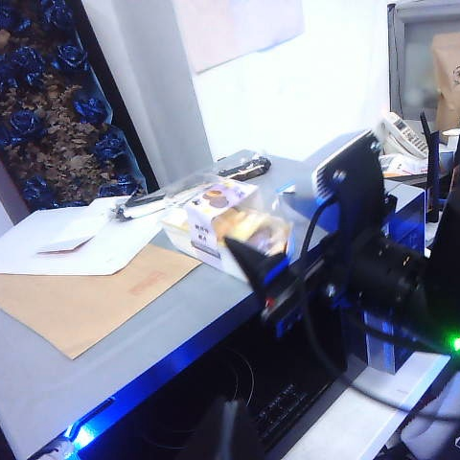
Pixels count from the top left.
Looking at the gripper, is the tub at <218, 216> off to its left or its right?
left
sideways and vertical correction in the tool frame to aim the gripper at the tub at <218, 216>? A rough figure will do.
left: 4 cm, down: 9 cm
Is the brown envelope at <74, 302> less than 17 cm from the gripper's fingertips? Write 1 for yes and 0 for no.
0
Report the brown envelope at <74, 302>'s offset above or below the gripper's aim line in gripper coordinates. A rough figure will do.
down: 17 cm
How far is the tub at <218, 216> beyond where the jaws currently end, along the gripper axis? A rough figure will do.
approximately 27 cm
